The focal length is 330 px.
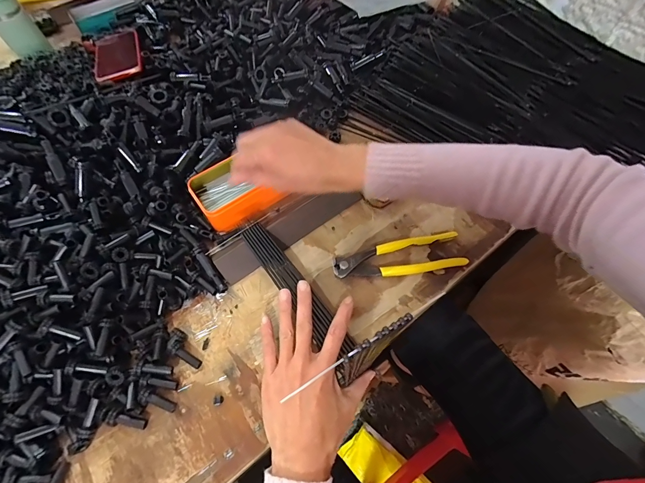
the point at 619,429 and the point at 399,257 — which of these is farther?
the point at 619,429

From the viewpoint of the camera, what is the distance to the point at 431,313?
1.477ft

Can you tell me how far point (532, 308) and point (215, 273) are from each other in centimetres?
66.5

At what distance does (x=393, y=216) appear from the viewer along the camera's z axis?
1.484ft

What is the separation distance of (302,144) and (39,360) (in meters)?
0.35

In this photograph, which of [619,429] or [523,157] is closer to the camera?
[523,157]

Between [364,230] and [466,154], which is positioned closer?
[466,154]

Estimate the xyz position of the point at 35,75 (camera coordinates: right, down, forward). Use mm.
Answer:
(-454, -263, 515)

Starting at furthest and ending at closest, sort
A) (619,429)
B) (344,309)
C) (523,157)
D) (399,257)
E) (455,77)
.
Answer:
(619,429)
(455,77)
(399,257)
(344,309)
(523,157)

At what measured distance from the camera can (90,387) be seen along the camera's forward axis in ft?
1.12

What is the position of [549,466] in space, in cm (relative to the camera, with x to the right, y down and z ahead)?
(26.6, 26.5, 38.1)

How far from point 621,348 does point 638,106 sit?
0.37m

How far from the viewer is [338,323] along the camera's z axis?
363 mm

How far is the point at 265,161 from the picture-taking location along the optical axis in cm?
34.4

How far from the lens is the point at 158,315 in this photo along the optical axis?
15.25 inches

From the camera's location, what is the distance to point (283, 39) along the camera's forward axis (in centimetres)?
58.3

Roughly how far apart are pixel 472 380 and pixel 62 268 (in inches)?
19.97

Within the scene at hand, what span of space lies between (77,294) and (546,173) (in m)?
0.49

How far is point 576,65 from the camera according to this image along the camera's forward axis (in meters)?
0.49

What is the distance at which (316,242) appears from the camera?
440mm

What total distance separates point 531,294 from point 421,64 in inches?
20.93

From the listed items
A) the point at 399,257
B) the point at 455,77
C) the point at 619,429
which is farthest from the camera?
the point at 619,429

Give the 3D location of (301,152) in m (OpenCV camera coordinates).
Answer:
(-0.023, -0.095, 0.346)
